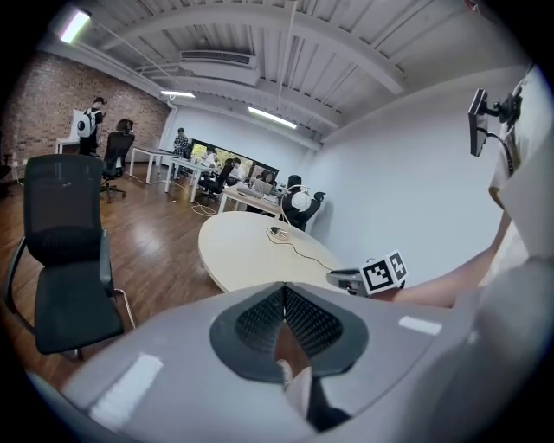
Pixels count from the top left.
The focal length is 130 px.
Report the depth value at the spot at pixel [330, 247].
161.4 centimeters
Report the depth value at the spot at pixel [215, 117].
344.1 centimeters
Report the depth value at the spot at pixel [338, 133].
239.2 centimeters
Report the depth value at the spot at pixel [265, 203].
162.3 centimeters
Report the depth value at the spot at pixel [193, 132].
353.6 centimeters
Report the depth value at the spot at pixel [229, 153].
385.7 centimeters
